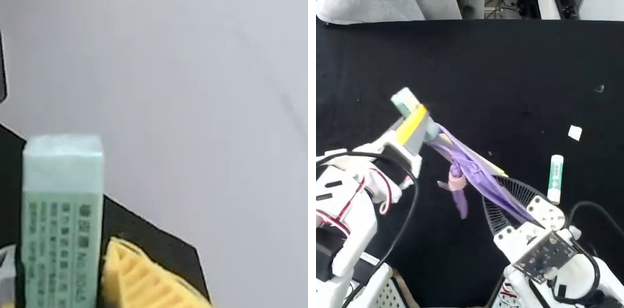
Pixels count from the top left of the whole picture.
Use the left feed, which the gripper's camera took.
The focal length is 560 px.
In this photo, of the block at (62, 261) and point (35, 130), the more distant one is point (35, 130).
Weighing point (35, 281) against point (242, 261) for camera distance, the nearer is point (35, 281).
Out of point (88, 247) and point (123, 183), closest to the camera is point (88, 247).
Point (82, 62) appears at a camera distance of 108.9 cm.
From the look of it, point (184, 114) is 92.4 cm from the camera.
